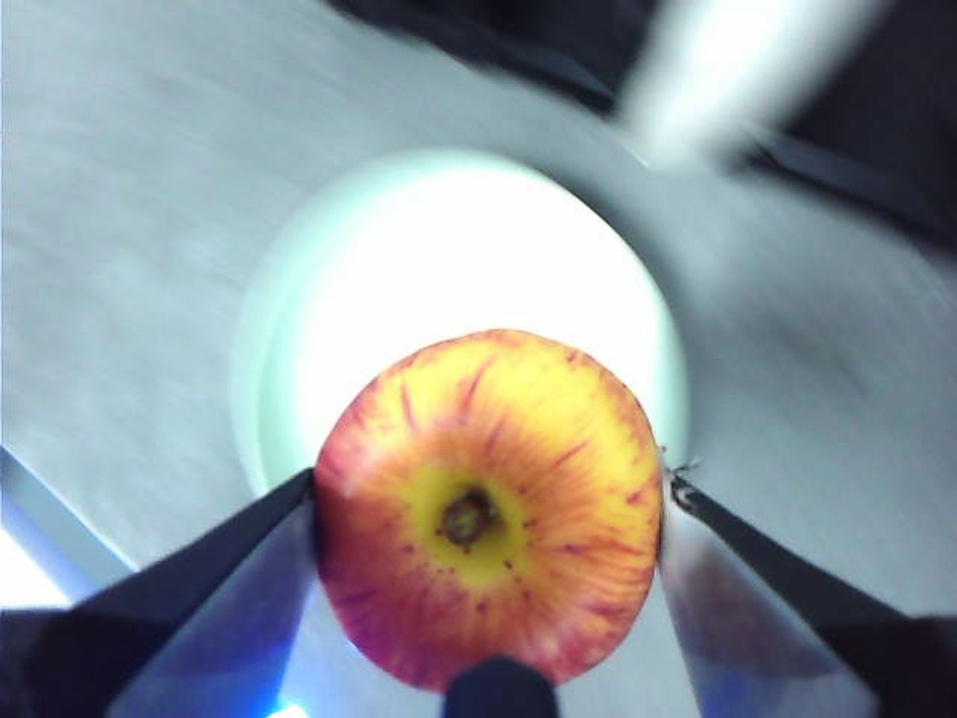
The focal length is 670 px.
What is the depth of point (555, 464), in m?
0.115
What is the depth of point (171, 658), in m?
0.081
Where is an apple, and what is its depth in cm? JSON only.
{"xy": [489, 474], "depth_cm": 11.7}
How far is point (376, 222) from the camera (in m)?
0.323
